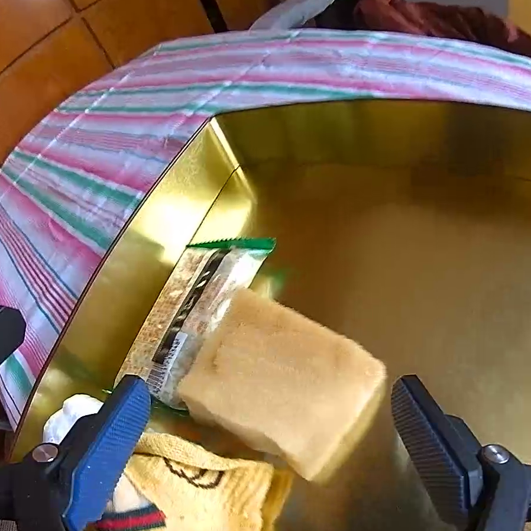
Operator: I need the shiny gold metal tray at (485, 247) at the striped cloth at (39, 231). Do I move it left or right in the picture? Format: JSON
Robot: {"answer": "left"}
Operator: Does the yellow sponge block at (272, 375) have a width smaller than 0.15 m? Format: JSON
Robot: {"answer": true}
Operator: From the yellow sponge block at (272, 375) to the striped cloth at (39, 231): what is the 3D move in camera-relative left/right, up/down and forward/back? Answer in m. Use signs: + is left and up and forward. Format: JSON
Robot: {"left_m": 0.259, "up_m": 0.089, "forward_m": 0.211}
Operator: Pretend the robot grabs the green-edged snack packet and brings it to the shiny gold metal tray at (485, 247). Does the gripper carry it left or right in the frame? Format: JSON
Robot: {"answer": "right"}
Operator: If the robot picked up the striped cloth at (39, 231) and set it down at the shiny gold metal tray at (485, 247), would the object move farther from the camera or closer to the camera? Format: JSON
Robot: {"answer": "closer"}
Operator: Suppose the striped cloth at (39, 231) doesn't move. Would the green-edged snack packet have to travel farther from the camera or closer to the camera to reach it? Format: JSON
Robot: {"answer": "farther"}
